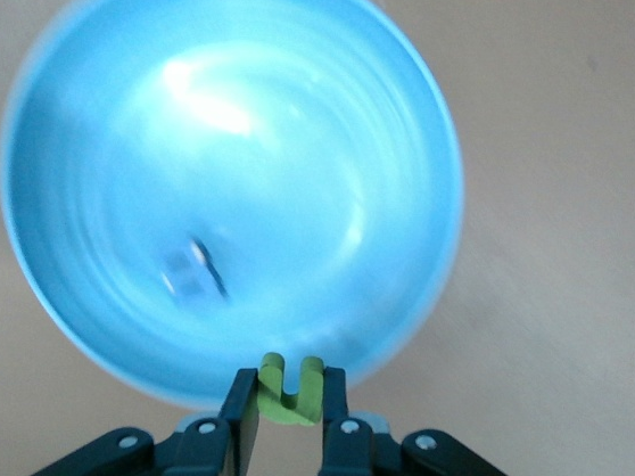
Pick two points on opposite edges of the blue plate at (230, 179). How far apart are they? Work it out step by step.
True size ≈ 20.0 cm
Edge pixels: (5, 214), (456, 142)
Size in the image = √((456 − 5)² + (214 − 142)²) = 457 px
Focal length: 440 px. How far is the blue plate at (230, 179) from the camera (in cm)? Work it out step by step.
Distance = focal length × true size / size in the image = 440 × 20.0 / 457 = 19.3 cm
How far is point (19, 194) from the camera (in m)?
0.19
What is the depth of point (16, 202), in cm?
19.1
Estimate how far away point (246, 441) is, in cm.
13.5
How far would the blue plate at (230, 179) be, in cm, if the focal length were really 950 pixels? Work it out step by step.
Distance = focal length × true size / size in the image = 950 × 20.0 / 457 = 41.6 cm
